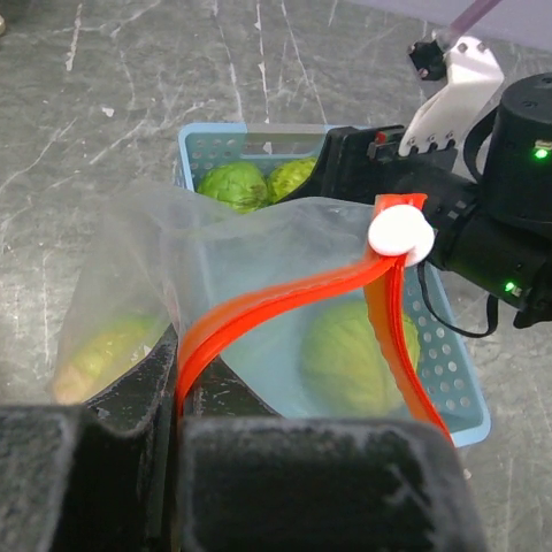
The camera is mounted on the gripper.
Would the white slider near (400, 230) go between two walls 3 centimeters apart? yes
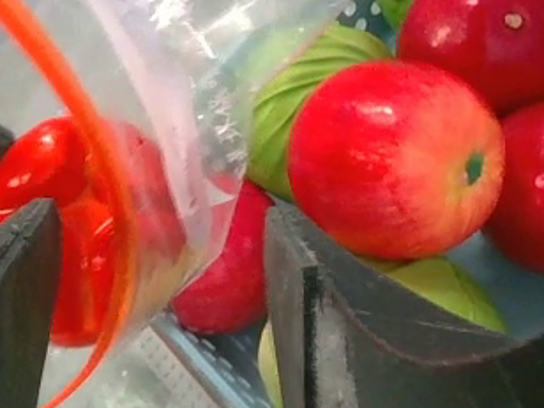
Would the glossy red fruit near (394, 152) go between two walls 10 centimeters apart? yes
